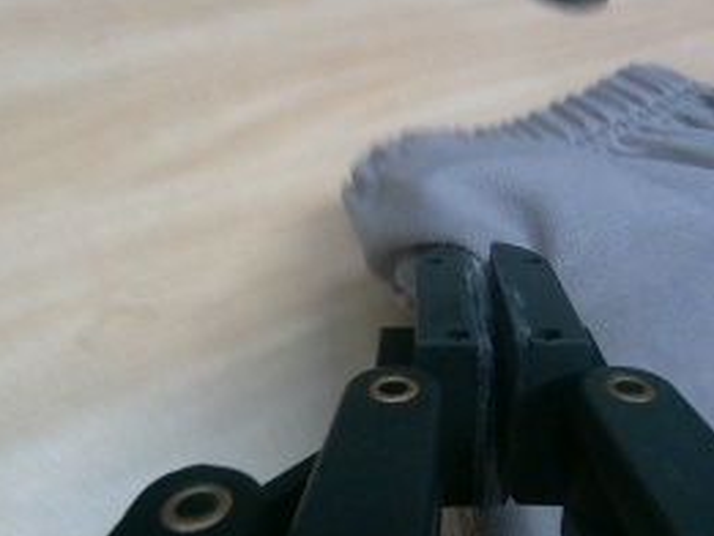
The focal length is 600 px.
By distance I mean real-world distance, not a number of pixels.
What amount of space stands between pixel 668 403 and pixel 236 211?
0.523 feet

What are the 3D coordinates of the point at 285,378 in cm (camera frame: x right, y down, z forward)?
(-1.9, 3.1, 16.8)

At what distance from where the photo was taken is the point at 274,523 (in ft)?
0.20

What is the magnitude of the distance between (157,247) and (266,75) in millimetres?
90

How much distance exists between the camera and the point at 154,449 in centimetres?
15.6

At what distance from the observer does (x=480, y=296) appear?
9.2 cm

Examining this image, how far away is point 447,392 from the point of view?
0.255 ft

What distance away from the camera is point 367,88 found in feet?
0.79

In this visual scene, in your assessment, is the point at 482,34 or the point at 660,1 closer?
the point at 482,34

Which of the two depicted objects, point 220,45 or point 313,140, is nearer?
point 313,140

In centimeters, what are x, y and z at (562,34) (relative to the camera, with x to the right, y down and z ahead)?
(9.6, -10.9, 26.9)

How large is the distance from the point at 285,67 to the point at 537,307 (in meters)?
0.19

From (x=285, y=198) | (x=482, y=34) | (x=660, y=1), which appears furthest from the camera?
(x=660, y=1)

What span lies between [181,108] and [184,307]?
8.7 centimetres

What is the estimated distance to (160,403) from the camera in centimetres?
16.3

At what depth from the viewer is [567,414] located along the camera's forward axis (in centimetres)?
7.1

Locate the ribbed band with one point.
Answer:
[605, 99]

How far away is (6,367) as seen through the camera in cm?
16.8
